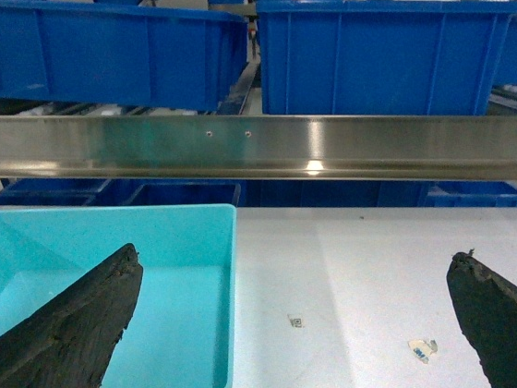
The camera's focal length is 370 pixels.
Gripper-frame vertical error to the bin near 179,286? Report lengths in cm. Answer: down by 29.1
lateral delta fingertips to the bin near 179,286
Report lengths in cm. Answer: left by 11.8
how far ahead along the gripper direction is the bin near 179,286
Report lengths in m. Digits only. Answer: 0.255
